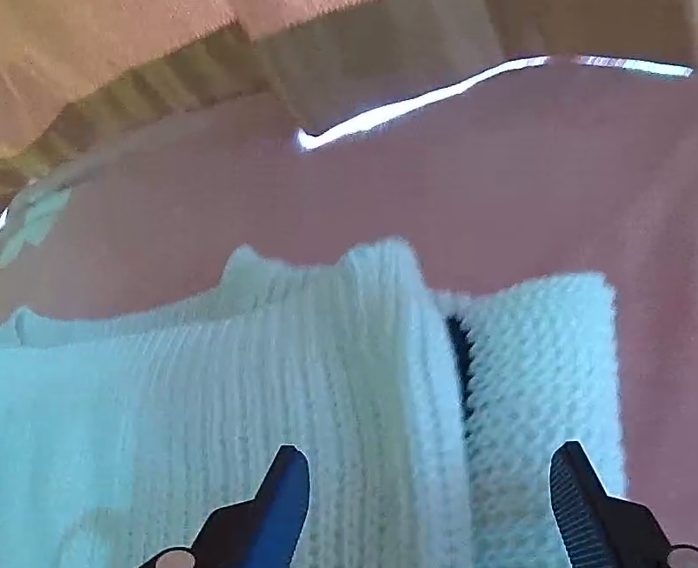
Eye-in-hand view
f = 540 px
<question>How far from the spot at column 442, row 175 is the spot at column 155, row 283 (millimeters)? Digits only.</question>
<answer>171</answer>
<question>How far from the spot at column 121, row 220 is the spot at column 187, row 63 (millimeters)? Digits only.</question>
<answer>128</answer>
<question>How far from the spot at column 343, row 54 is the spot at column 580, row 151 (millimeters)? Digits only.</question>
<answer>144</answer>
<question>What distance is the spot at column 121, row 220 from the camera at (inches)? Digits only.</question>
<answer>14.8</answer>
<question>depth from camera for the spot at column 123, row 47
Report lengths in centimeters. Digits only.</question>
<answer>36.8</answer>
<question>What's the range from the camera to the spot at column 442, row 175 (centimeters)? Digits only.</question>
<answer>25.2</answer>
